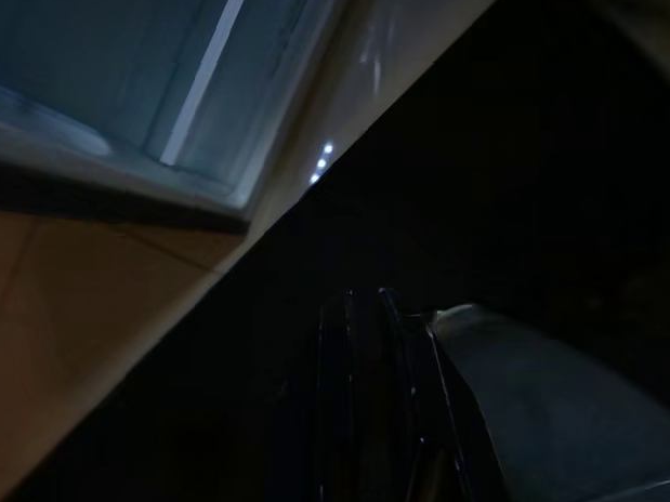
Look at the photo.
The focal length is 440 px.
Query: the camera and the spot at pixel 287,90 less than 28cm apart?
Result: nope
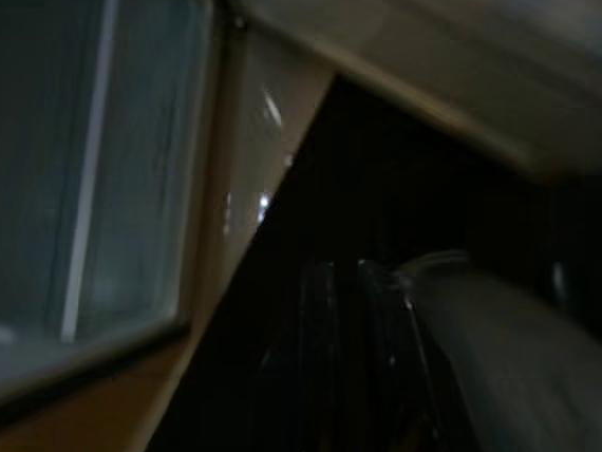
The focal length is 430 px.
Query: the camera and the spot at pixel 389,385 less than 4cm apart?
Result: nope
